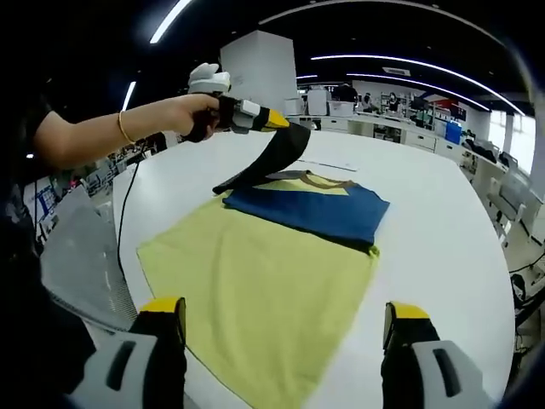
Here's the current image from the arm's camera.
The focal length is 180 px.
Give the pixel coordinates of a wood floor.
Not in view.
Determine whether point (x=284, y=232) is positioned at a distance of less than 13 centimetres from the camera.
No.
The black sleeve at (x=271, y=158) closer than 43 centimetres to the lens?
Yes.
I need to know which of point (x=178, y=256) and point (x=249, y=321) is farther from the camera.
point (x=178, y=256)
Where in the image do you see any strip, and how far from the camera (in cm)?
(x=340, y=167), 50 centimetres
